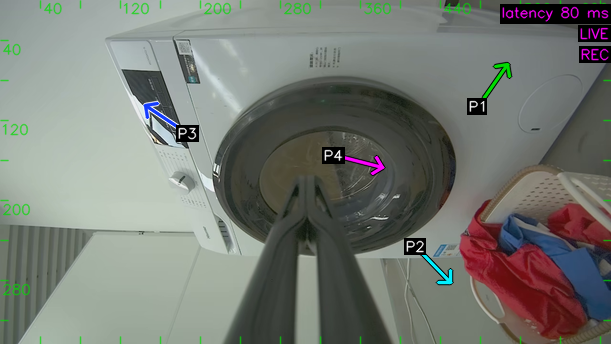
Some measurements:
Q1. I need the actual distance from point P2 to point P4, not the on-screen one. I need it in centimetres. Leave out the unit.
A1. 66.1

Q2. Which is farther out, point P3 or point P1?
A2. point P3

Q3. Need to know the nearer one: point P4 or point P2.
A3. point P4

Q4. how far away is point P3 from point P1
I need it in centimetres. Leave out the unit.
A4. 61.1

